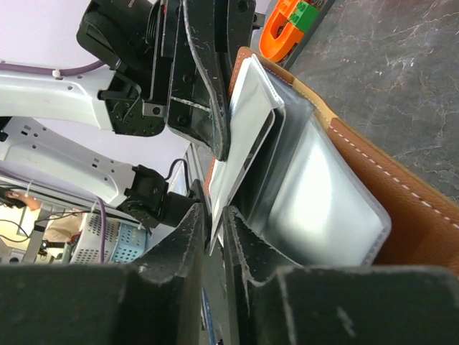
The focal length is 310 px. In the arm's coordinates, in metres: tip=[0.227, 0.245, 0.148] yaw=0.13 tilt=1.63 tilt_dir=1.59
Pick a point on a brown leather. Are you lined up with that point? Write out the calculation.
Brown leather: pixel (438, 237)
Where the gripper would land if it went straight down: (405, 278)
Gap right in the image: about 0.073 m
Gap up in the image: about -0.053 m, after correcting for the viewing angle (in raw pixels, the point is above the landing spot)
Image right, in the arm's axes = (cos(yaw), sin(yaw)) = (cos(0.13), sin(0.13)) = (0.992, 0.130)
Image up, in the arm's axes = (-sin(yaw), cos(yaw)) = (-0.130, 0.992)
Move = gap right * image right + gap up * image up = 0.073 * (0.992, 0.130) + (-0.053) * (-0.130, 0.992) = (0.079, -0.043) m
Target = tip + move = (0.227, 0.245) + (0.079, -0.043) = (0.306, 0.202) m
Distance to move = sqrt(0.079^2 + (-0.043)^2) = 0.090 m
Lined up (within 0.02 m)? 0.090 >= 0.02, so no
